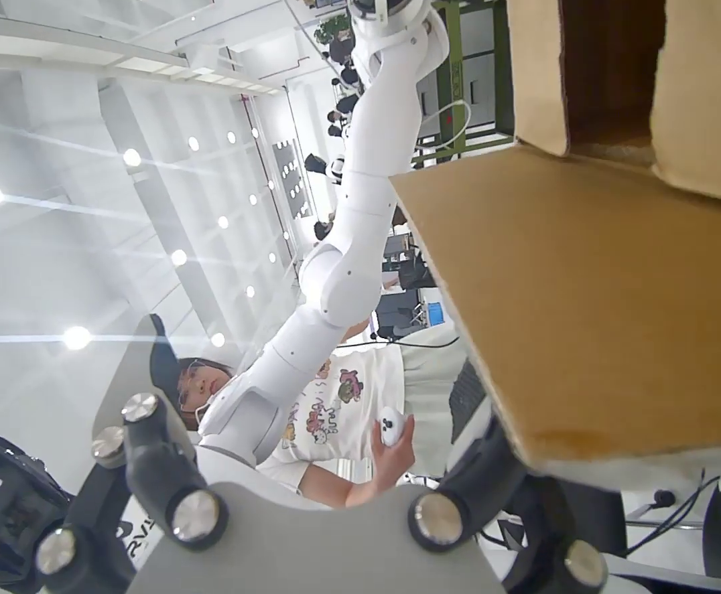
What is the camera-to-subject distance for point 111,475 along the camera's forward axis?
6.8cm

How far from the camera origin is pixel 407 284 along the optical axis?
148.15 inches

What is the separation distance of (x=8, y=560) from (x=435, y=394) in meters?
0.71

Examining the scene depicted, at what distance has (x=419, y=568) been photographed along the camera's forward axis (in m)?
0.05

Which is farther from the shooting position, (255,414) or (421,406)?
(421,406)

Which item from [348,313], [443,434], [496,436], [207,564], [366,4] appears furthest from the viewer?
[443,434]

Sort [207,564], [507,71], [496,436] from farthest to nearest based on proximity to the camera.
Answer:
1. [507,71]
2. [496,436]
3. [207,564]

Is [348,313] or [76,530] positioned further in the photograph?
[348,313]

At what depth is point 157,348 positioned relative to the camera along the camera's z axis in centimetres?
9.9

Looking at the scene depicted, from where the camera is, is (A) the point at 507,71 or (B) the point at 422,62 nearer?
(B) the point at 422,62

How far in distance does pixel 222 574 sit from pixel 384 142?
1.231 ft

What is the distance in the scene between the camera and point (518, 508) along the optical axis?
81 millimetres

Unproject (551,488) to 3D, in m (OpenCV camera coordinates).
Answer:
(0.047, 0.047, 0.078)

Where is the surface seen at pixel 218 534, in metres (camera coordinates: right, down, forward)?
(-0.024, 0.040, 0.050)

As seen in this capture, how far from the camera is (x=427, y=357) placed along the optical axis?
739mm

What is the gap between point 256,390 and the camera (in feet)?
1.61

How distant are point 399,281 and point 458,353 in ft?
10.19

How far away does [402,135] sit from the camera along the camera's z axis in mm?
353

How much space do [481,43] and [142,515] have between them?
6.618 ft

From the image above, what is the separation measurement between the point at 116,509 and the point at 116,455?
12mm

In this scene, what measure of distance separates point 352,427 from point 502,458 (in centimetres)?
72.8

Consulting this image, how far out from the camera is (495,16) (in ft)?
4.57

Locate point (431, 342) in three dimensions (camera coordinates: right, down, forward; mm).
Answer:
(159, 108, 763)
